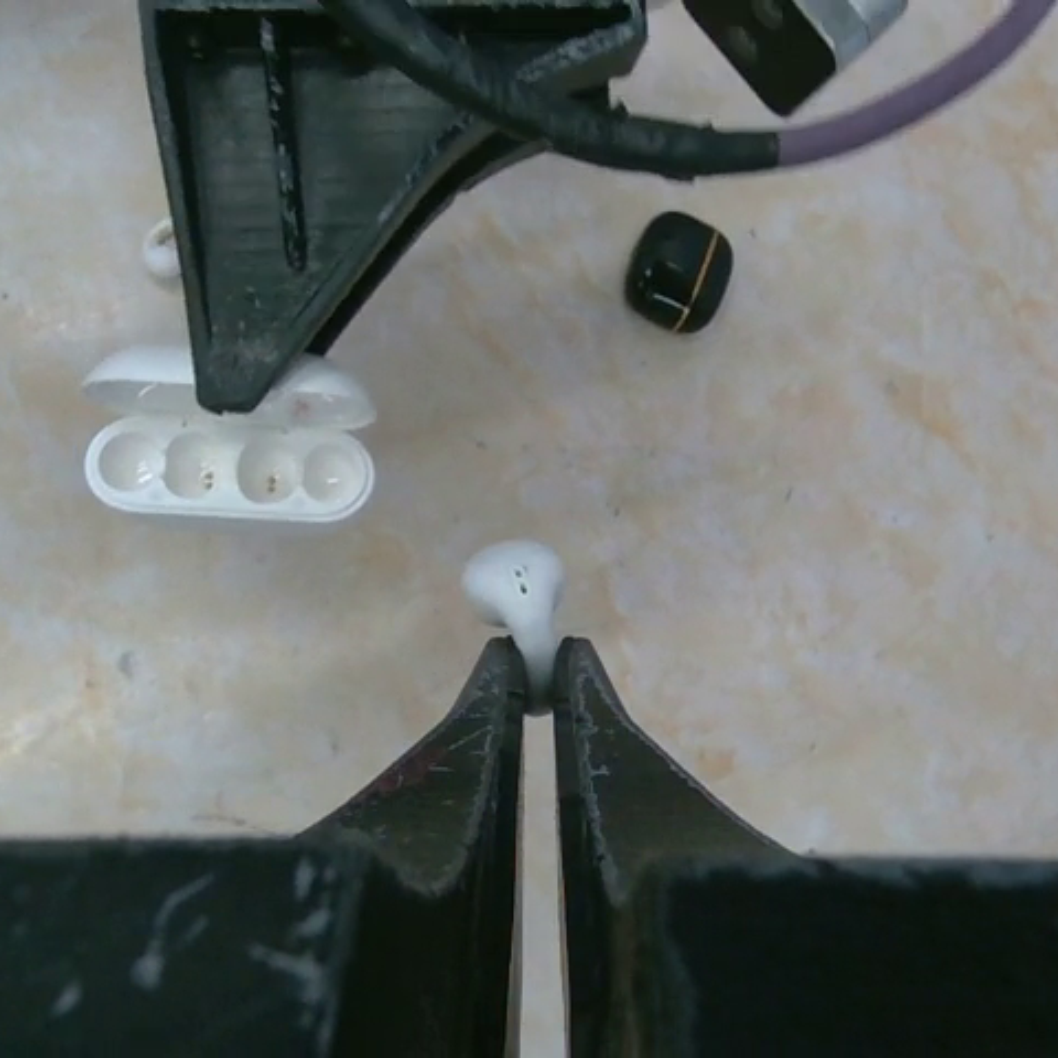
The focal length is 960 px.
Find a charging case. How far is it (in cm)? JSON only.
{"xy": [270, 463], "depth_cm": 22.8}
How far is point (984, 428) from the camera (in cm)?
47.8
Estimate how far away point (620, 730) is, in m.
0.106
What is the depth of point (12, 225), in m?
0.356
